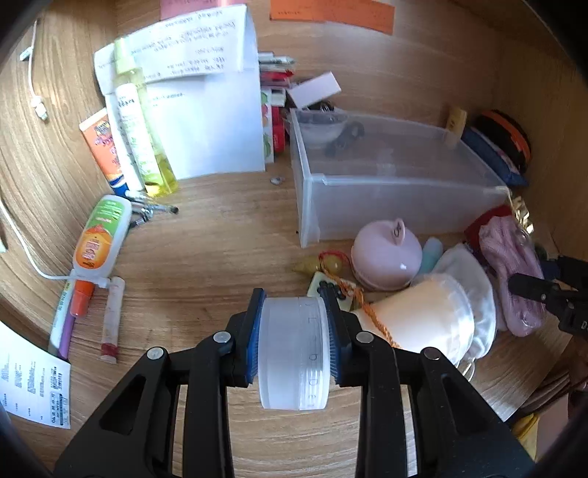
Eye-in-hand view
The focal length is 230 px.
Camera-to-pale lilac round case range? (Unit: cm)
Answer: 15.9cm
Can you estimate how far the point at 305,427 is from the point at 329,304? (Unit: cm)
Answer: 9.8cm
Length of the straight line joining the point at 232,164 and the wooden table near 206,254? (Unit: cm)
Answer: 13.9cm
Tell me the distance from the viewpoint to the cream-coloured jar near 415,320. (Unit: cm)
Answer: 10.4cm
